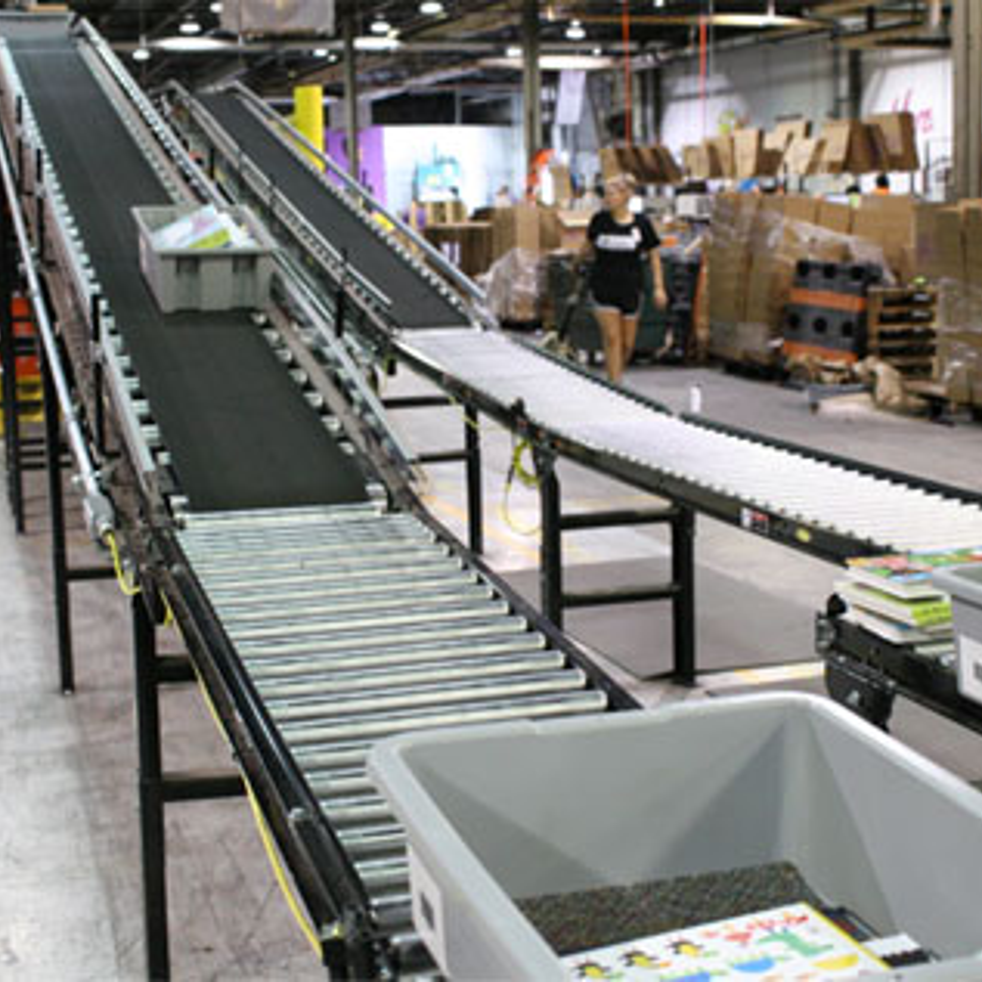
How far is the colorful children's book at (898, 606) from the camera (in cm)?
282.4
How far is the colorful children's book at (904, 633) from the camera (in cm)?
280.9
